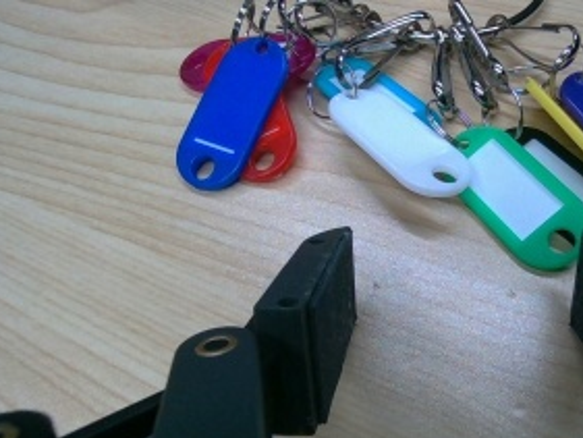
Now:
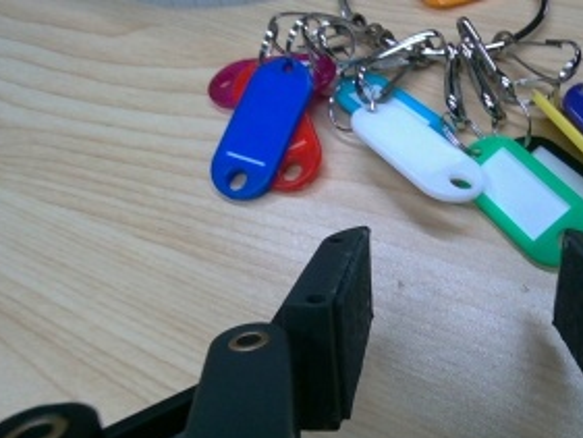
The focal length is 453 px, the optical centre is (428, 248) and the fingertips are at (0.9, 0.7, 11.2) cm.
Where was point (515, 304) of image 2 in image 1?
[500, 309]
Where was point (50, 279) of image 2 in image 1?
out of view
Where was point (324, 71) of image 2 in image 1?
[303, 53]
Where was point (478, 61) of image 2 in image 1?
[469, 46]
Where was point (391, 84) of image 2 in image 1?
[375, 68]
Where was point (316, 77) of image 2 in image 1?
[293, 60]
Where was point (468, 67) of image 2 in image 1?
[459, 52]
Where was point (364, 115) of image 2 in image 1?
[343, 101]
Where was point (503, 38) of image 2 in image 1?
[497, 22]
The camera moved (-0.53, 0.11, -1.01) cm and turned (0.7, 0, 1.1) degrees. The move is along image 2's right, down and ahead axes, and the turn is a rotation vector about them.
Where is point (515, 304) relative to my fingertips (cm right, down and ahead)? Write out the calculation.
Same point in image 1: (500, 309)
Lens distortion: small
With the camera's turn undone = (500, 309) rotated by (-0.7, 0, -1.1) degrees = (501, 313)
Shift in x = 501 - 515 = -14 px
Pixels from centre = 501 - 428 = 73 px
Depth = (focal length * move right - pixels from centre * move ahead) / shift = (453 * (-0.53) - 73 * (-1.01)) / (-14) = (-240.09 - (-73.73)) / (-14) = -166.36 / (-14) = 11.9 cm
Right of the camera = (x - centre x) * depth / focal length = (515 - 428) * 11.9 / 453 = 2.3 cm
Down from the camera = (y - centre y) * depth / focal length = (304 - 248) * 11.9 / 453 = 1.5 cm
From the fingertips = (right, down, depth) - fingertips = (2.3, 1.5, 11.9) - (0.9, 0.7, 11.2) = (1.4, 0.8, 0.7) cm
Is that point where the fingertips would close? yes
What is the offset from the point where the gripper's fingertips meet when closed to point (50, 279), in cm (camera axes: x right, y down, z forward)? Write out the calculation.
Same point in image 1: out of view, so can't triangulate
Depth ~ 12.4 cm
Right of the camera ~ -10.5 cm
Down from the camera ~ 0.8 cm
From the fingertips = (right, down, depth) - fingertips = (-10.5, 0.8, 12.4) - (0.9, 0.7, 11.2) = (-11.4, 0.1, 1.2) cm
Is that point where the fingertips would close? no
